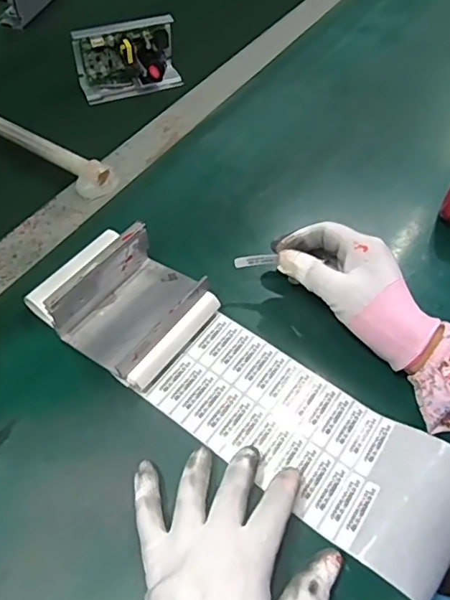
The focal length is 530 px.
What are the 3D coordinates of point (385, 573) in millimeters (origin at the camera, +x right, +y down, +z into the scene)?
(103, 176, 362)

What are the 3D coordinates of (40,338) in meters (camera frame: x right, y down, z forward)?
(-0.157, 0.032, 0.449)

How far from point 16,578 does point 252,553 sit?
0.162 meters

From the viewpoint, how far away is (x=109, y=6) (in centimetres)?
91.6

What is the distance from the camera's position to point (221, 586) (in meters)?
0.308

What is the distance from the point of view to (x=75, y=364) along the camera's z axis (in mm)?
437

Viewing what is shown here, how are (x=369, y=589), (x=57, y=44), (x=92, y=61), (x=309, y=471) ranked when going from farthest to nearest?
(x=57, y=44) → (x=92, y=61) → (x=309, y=471) → (x=369, y=589)

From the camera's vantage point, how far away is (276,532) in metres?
0.336

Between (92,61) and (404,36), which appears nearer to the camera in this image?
(92,61)

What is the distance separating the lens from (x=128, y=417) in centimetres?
41.9

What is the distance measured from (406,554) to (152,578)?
16.7 centimetres

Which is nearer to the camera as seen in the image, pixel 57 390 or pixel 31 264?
pixel 57 390

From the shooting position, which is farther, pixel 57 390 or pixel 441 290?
pixel 441 290

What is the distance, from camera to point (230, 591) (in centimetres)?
30.6

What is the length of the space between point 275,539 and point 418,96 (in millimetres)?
565

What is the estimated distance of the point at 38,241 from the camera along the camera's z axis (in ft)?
1.693

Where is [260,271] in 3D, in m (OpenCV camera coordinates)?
(0.034, -0.027, 0.507)

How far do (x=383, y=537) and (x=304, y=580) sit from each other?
6.9 centimetres

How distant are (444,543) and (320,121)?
45.9 centimetres

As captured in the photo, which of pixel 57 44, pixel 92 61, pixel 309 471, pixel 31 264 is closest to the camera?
pixel 309 471

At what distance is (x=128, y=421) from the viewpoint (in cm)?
41.7

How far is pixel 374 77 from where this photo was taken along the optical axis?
2.225 feet

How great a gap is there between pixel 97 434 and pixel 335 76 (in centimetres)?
53.6
